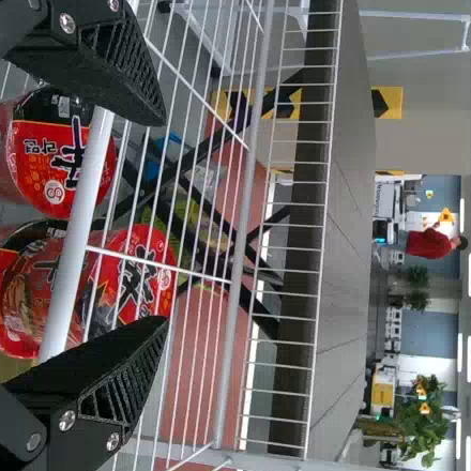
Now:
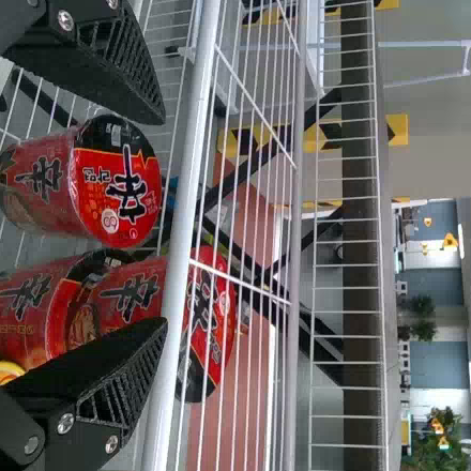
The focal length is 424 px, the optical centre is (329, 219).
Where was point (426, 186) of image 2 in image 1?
[433, 163]
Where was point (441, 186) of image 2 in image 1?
[448, 164]
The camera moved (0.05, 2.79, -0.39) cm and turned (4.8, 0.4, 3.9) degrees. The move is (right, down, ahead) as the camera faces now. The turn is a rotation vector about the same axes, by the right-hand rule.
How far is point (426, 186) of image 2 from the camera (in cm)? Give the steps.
In image 1: (433, 163)
Lens distortion: small
With the camera's turn undone = (433, 163) rotated by (-4.8, -0.4, -3.9) degrees = (426, 192)
Shift in y = 192 - 186 = 6 px, too small to triangulate
Depth by eye ~ 213.3 cm
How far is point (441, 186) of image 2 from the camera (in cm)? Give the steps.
In image 1: (448, 164)
Lens distortion: small
With the camera's turn undone = (448, 164) rotated by (-4.8, -0.4, -3.9) degrees = (441, 192)
Shift in y = 192 - 186 = 6 px, too small to triangulate
Depth by eye ~ 212.7 cm
